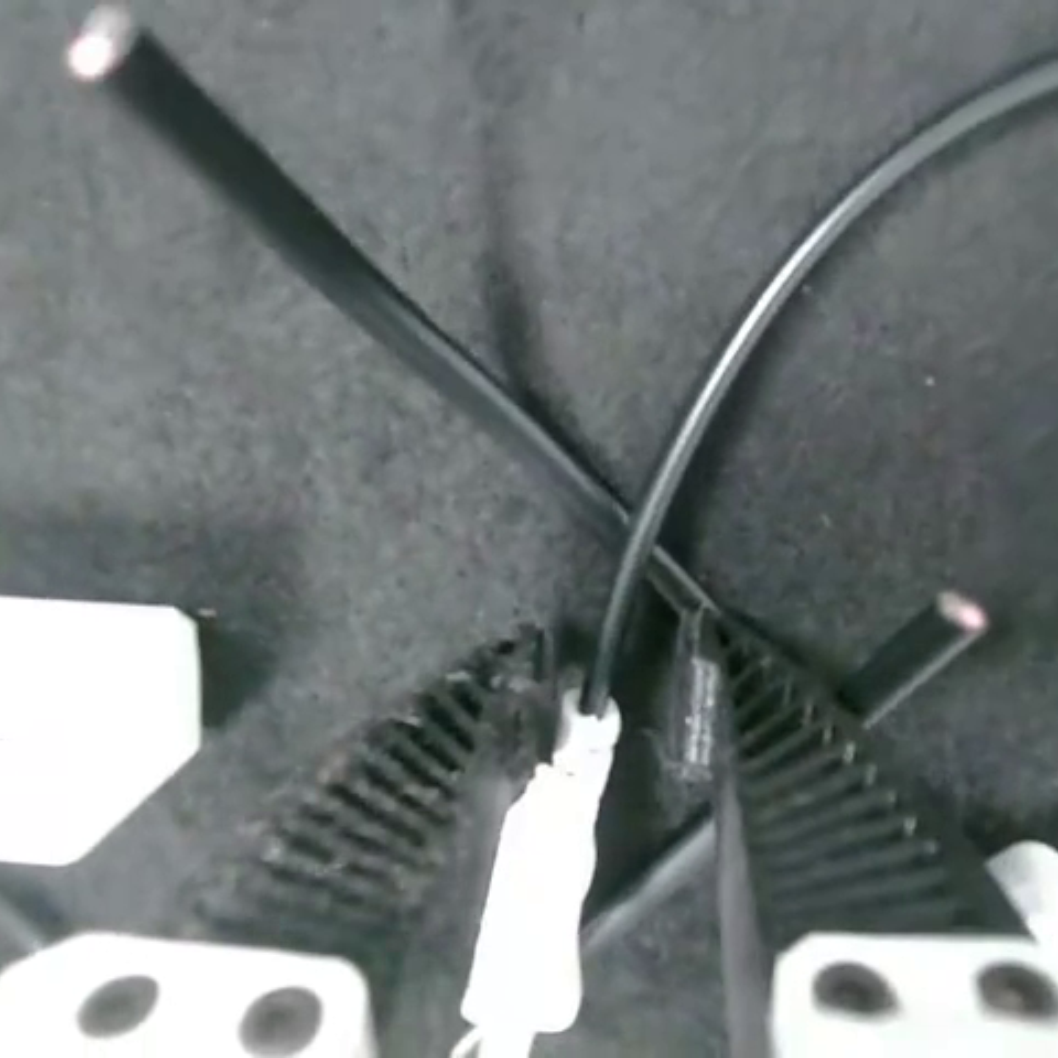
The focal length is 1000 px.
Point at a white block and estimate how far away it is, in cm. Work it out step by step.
Position in the image: (62, 704)
Edges: (63, 602), (63, 862)
Span in the image = 862 − 602 = 260 px
True span ≈ 2.9 cm
Depth = focal length × true span ÷ span in the image = 1000 × 2.9 ÷ 260 = 11.2 cm
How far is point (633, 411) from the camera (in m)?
0.108
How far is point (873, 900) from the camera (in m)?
0.085
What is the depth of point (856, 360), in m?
0.104
